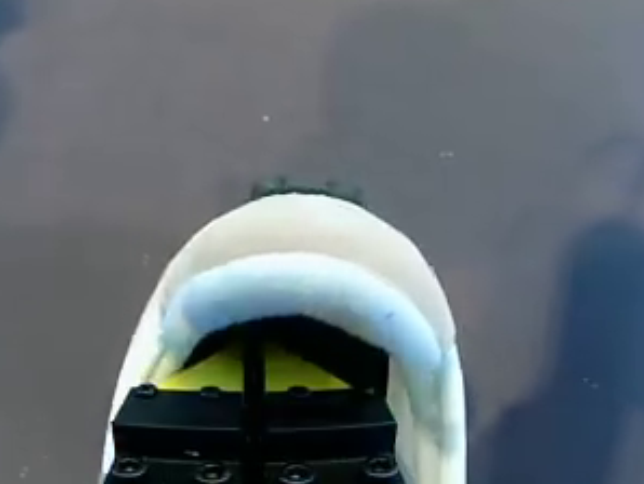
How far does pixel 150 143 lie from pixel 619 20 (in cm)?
29.0

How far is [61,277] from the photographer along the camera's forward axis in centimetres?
17.3

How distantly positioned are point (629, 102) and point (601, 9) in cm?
6.5

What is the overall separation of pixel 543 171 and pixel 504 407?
109mm

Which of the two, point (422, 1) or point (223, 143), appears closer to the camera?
point (223, 143)

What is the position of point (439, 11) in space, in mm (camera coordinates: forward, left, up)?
(208, -64, 115)

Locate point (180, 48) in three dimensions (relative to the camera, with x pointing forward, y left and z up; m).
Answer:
(0.192, 0.065, 0.090)

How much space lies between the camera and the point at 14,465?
0.157 meters

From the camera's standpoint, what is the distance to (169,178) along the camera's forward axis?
18.3 centimetres

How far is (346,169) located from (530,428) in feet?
0.482

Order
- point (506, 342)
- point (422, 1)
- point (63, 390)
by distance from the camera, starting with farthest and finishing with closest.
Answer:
point (422, 1), point (506, 342), point (63, 390)

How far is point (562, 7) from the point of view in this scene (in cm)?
21.8

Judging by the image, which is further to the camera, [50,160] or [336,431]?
[50,160]

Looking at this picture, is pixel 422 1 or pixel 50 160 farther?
pixel 422 1

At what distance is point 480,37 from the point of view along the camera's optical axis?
0.208 m

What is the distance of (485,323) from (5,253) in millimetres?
215

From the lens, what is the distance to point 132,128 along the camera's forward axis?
18.5cm

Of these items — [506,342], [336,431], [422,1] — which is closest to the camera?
[336,431]

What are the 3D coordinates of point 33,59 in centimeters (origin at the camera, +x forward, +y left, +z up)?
(18.5, 14.7, 9.0)

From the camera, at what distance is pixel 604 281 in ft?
0.641

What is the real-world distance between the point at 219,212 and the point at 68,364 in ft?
0.307

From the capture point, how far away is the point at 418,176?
193 mm

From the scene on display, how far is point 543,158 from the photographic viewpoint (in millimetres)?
201
